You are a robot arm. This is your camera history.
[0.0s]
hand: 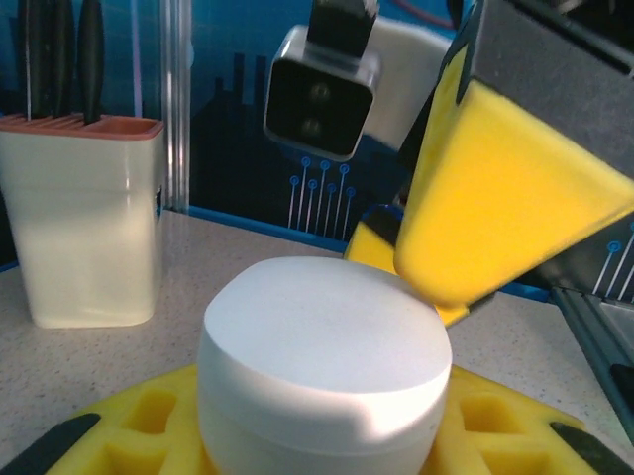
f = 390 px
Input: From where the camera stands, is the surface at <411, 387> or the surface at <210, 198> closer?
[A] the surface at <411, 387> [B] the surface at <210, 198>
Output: A
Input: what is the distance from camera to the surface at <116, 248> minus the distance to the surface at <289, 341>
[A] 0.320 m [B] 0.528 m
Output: A
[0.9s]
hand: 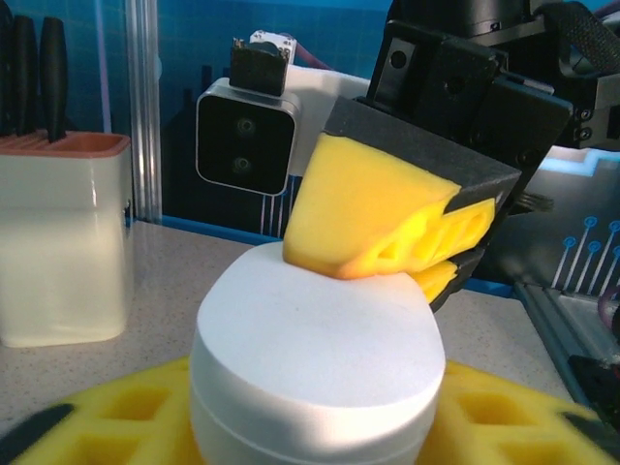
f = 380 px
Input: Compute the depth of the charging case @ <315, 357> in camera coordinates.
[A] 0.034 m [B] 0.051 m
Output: B
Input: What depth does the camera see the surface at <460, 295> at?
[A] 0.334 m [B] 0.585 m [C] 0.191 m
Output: B
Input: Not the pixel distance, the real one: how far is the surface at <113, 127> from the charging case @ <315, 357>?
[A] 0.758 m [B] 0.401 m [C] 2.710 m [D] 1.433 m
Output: A
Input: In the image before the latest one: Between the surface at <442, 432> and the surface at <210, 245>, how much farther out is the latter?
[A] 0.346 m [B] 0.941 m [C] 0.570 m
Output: C
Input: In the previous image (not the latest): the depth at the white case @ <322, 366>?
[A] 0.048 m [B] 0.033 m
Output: A
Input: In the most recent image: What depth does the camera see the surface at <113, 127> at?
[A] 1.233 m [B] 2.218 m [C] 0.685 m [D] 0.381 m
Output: C
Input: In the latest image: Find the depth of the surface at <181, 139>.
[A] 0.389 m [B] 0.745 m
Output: B
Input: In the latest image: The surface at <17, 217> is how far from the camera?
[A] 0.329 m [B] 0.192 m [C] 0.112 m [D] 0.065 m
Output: A
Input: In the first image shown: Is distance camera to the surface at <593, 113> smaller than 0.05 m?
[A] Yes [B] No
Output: B
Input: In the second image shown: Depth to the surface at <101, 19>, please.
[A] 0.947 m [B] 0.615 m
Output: B
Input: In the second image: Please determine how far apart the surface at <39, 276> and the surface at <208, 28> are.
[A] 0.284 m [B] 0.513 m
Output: B
